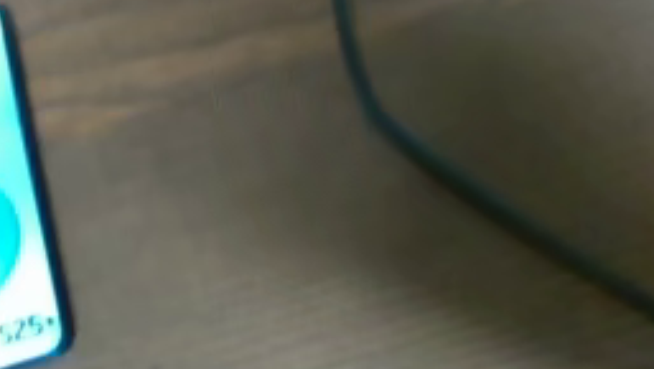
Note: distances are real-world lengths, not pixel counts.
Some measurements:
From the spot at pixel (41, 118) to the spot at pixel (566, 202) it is 0.208 meters.
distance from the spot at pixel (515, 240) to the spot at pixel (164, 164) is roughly 0.136 meters
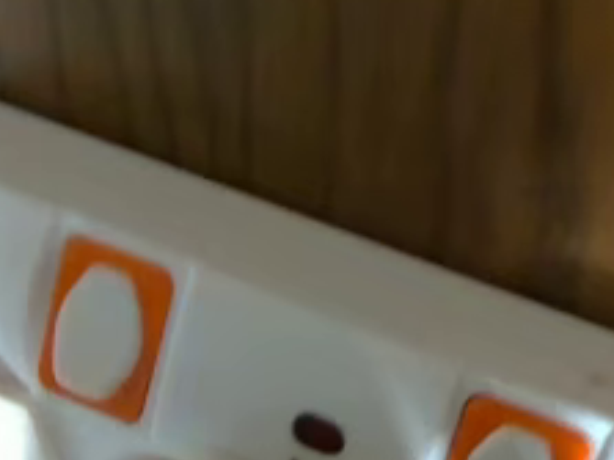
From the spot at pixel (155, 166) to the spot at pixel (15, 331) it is 0.027 meters.
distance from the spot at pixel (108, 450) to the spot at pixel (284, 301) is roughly 0.034 meters
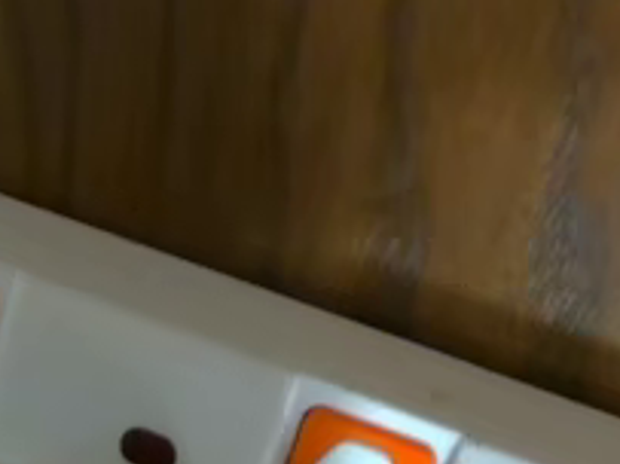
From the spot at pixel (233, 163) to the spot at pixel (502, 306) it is 0.036 meters.
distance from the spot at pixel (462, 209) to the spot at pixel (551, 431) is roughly 0.027 meters
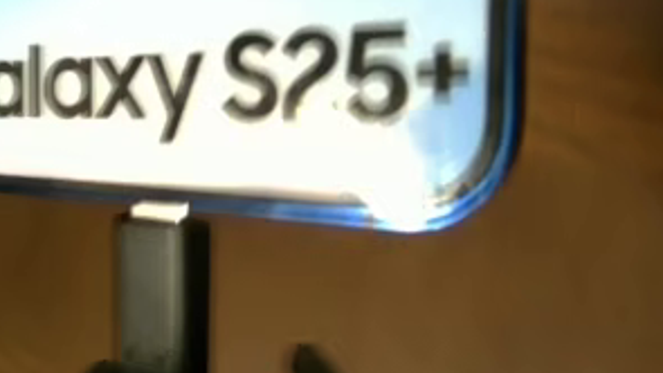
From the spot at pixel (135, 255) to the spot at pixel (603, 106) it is 0.246 meters.
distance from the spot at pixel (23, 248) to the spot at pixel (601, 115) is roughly 0.274 meters
